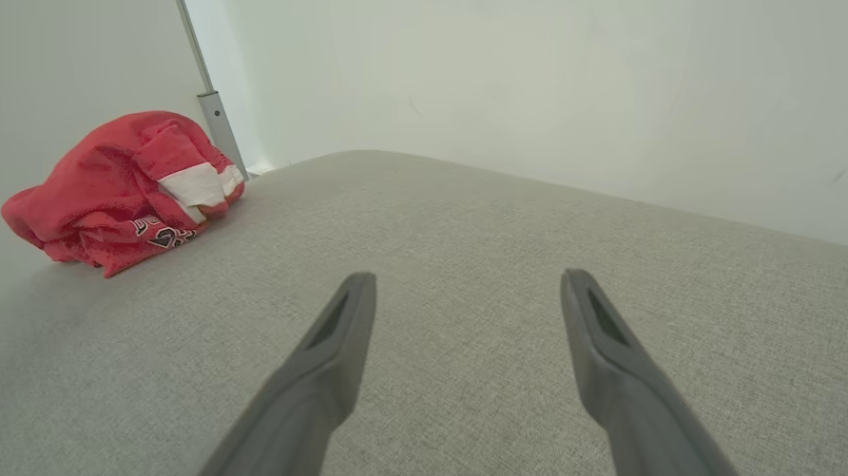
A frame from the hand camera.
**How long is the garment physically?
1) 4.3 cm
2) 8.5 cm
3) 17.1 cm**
3

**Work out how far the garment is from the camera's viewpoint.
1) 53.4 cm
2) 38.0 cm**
2

